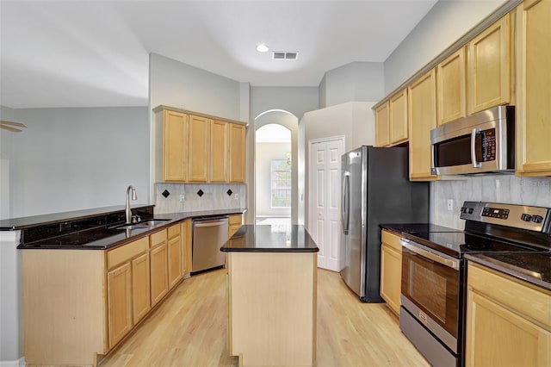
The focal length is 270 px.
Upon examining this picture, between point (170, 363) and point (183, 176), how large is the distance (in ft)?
8.34

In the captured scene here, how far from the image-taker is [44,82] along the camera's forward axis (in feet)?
16.6

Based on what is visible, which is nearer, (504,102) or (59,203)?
(504,102)

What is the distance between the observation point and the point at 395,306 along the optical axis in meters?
2.63

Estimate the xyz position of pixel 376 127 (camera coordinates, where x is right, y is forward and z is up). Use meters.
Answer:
(1.43, 3.83, 0.80)

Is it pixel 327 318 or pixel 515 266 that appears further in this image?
pixel 327 318

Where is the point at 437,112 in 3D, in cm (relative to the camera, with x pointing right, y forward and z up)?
(145, 242, 64)

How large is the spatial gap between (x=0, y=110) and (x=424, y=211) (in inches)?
351

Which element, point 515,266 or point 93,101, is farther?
point 93,101

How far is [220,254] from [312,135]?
2.40 m

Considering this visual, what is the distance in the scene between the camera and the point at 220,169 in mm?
4469

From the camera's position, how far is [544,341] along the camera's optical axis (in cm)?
116

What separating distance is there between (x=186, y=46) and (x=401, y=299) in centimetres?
405

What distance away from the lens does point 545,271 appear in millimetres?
1275

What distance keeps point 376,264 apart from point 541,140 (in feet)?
6.40

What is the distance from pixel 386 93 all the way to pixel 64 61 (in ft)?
16.7

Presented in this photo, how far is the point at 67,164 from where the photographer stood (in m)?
6.54

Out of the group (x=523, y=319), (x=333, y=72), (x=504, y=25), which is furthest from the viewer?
(x=333, y=72)

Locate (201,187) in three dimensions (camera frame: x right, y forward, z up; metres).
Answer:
(-1.26, 4.59, -0.07)

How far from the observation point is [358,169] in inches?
123

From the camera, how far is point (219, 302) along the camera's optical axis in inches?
119

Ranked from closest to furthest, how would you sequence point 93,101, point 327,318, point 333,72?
point 327,318
point 333,72
point 93,101

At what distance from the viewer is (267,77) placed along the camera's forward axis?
4855mm
